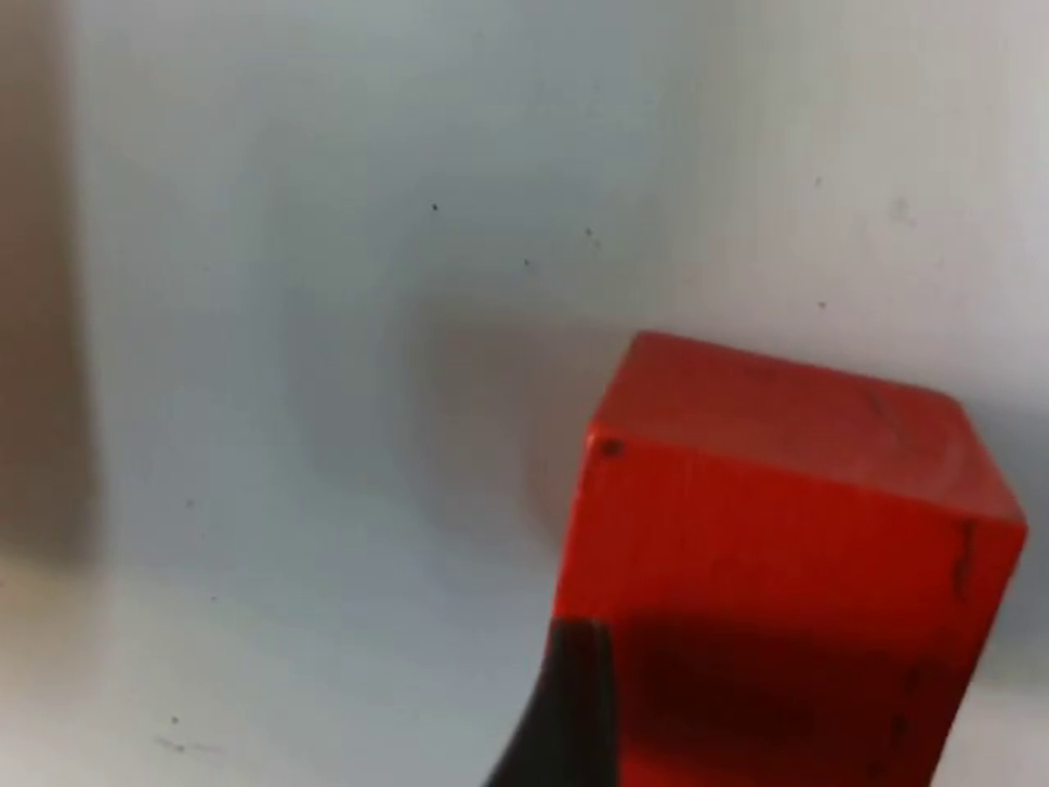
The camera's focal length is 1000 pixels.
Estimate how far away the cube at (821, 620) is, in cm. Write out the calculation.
Real size ≈ 4.7 cm
Endpoints: (565, 547), (976, 665)
Size in the image = √((976 − 565)² + (665 − 547)²) = 428 px
Distance = focal length × real size / size in the image = 1000 × 4.7 / 428 = 11.0 cm
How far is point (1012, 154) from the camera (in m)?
0.136
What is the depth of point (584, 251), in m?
0.154
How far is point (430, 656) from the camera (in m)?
0.183
